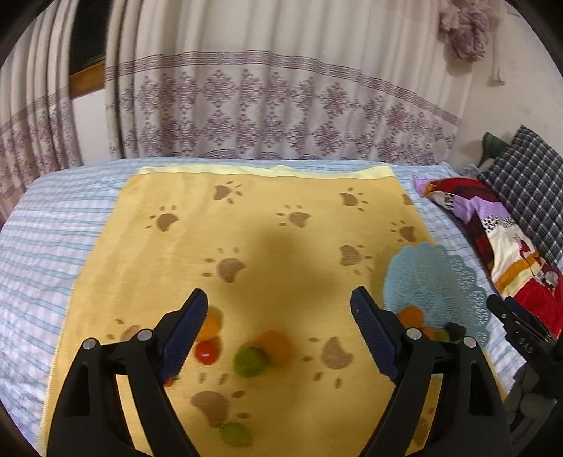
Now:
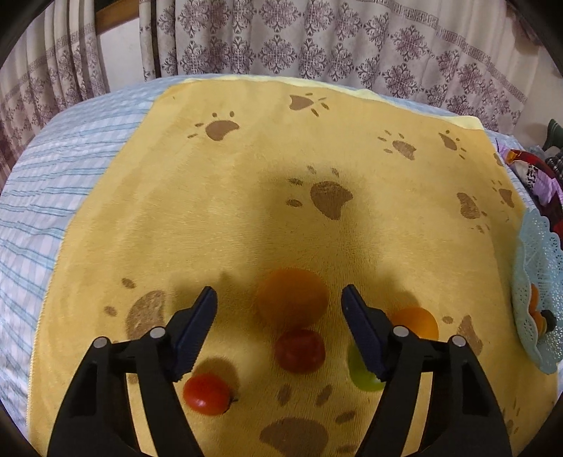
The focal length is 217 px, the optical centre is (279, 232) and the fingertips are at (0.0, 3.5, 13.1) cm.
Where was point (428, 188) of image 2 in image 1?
[311, 249]
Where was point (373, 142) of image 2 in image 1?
[271, 219]
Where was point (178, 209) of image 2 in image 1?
[143, 280]
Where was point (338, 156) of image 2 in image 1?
[240, 237]
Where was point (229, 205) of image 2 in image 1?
[170, 278]
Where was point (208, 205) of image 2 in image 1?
[159, 278]
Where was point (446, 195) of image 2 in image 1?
[328, 251]
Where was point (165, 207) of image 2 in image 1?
[136, 278]
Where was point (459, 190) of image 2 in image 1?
[344, 243]
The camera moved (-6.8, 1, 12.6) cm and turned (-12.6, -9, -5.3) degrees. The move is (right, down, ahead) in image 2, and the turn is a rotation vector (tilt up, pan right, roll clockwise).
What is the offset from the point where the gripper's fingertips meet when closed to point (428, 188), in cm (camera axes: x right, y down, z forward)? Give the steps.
Match in image 1: (311, 249)
Lens distortion: too large to triangulate
Depth ≈ 20.3 cm
Right of the camera ≈ 17.1 cm
Down from the camera ≈ -5.1 cm
From the fingertips = (right, down, depth) − fingertips = (17.1, -5.1, 20.3) − (0.0, 3.5, 13.1) = (17.1, -8.6, 7.2) cm
Would the fingertips close on that exact spot? no
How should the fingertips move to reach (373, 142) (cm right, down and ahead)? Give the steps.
Match in image 1: (271, 219)
Lens distortion: too large to triangulate
Depth ≈ 23.9 cm
Right of the camera ≈ 11.9 cm
Down from the camera ≈ -11.4 cm
From the fingertips = (right, down, depth) − fingertips = (11.9, -11.4, 23.9) − (0.0, 3.5, 13.1) = (11.9, -14.9, 10.8) cm
Would the fingertips close on that exact spot? no
